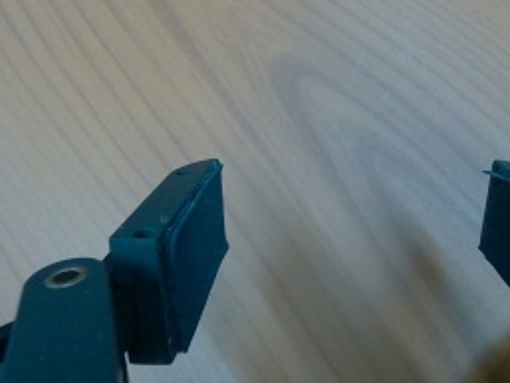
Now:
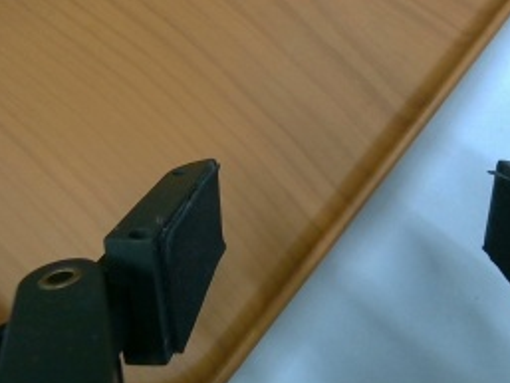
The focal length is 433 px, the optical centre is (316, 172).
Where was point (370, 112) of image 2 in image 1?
[430, 361]
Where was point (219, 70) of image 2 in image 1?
[270, 274]
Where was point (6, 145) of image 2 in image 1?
hidden
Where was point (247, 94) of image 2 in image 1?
[296, 311]
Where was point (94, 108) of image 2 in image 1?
hidden
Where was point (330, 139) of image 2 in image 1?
out of view
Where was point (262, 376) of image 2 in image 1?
out of view
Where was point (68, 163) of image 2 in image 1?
hidden
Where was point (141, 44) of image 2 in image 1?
hidden
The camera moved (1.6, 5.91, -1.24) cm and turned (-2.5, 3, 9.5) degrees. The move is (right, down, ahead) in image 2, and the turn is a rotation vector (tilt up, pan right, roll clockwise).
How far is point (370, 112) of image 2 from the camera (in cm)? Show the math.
Same point in image 1: (430, 361)
Lens distortion: small
Corrected for the turn = (430, 361) rotated by (2.5, -3, -9.5) degrees = (432, 318)
Shift in y = 318 − 112 = 206 px
Pixels from centre = 318 − 172 = 146 px
Depth = (focal length × move down − pixels from centre × move ahead) ÷ shift = (433 × 5.91 − 146 × (-1.24)) ÷ 206 = (2559.03 − (-181.04)) ÷ 206 = 2740.07 ÷ 206 = 13.3 cm
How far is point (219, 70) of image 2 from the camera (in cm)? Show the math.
Same point in image 1: (270, 274)
Lens distortion: small
Corrected for the turn = (270, 274) rotated by (2.5, -3, -9.5) degrees = (263, 263)
Shift in y = 263 − 70 = 193 px
Pixels from centre = 263 − 172 = 91 px
Depth = (focal length × move down − pixels from centre × move ahead) ÷ shift = (433 × 5.91 − 91 × (-1.24)) ÷ 193 = (2559.03 − (-112.84)) ÷ 193 = 2671.87 ÷ 193 = 13.8 cm
